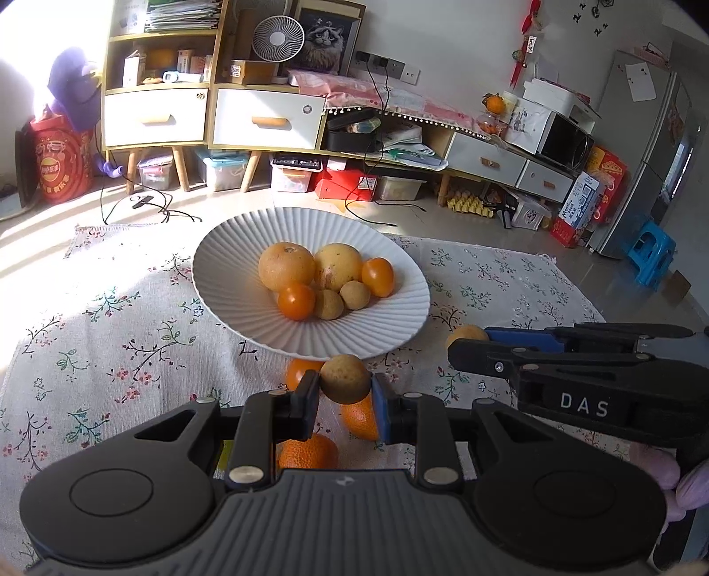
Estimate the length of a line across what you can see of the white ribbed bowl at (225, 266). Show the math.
True span ≈ 20.1 cm
Edge pixels: (192, 268), (429, 299)
Apparent span = √((429 − 192)² + (299 − 268)²) = 239 px
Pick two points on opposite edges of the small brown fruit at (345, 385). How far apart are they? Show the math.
True span ≈ 2.3 cm
Edge pixels: (344, 355), (346, 404)
Apparent span = √((346 − 344)² + (404 − 355)²) = 49 px
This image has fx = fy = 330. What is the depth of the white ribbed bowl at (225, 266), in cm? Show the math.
Depth = focal length × true span ÷ apparent span = 330 × 20.1 ÷ 239 = 27.8 cm
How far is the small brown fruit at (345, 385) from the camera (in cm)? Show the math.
Depth = focal length × true span ÷ apparent span = 330 × 2.3 ÷ 49 = 15.5 cm
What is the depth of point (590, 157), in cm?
137.2
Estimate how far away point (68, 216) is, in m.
0.808
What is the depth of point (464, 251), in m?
0.462
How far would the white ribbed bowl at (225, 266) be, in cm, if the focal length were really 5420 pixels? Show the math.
Depth = focal length × true span ÷ apparent span = 5420 × 20.1 ÷ 239 = 455.8 cm
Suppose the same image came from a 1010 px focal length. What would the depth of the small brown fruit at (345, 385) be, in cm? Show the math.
Depth = focal length × true span ÷ apparent span = 1010 × 2.3 ÷ 49 = 47.4 cm
